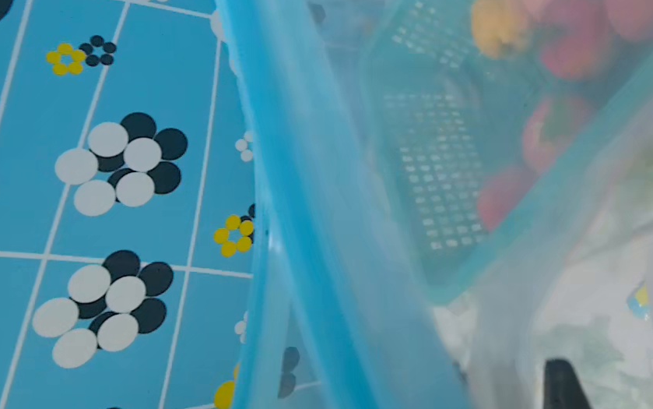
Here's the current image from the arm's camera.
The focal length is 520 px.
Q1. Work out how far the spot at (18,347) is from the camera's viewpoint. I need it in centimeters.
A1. ~65.1 centimeters

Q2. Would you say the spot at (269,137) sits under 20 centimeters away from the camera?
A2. yes

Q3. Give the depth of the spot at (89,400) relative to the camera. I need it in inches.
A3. ~26.8 inches

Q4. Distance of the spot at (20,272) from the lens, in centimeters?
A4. ~64.5 centimeters

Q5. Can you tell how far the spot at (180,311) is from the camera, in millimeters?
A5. ~713 millimeters

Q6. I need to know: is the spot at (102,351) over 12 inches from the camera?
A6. yes

